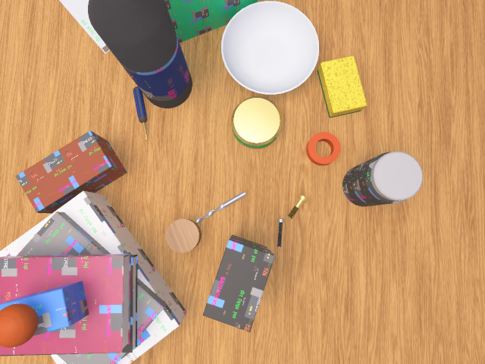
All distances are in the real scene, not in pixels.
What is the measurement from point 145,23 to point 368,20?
0.443 m

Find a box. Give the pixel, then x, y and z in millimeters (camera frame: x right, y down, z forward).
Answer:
(56,306), at (-206, 138, 399)

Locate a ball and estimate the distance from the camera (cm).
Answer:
[17, 324], 36.0 cm

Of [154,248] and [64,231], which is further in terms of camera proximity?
[154,248]

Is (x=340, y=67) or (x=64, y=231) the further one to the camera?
(x=340, y=67)

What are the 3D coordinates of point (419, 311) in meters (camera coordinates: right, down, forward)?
(0.296, 0.216, 0.601)

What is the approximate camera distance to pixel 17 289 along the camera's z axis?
453mm

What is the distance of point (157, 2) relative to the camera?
0.400m

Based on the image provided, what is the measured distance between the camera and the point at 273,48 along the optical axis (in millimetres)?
646

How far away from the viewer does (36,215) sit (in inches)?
24.27

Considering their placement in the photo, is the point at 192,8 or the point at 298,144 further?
the point at 298,144

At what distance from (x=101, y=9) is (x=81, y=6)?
32.2 centimetres

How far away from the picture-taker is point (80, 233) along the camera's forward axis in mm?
513

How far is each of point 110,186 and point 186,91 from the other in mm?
209

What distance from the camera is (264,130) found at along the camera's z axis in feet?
1.961

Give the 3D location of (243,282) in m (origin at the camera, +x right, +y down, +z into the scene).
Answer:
(0.001, 0.124, 0.444)

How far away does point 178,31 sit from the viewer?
614 millimetres

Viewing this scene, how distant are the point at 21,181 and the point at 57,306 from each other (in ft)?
0.789

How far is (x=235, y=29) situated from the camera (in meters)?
0.626
